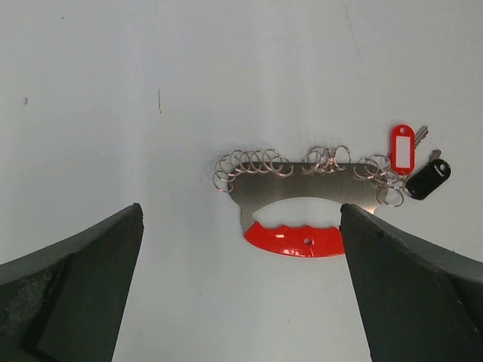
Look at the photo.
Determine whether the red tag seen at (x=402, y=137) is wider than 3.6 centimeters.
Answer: no
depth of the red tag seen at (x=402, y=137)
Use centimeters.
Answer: 32.3
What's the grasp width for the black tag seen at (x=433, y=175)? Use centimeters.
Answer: 2.3
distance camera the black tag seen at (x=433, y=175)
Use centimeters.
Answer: 31.7
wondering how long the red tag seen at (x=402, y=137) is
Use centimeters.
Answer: 4.8
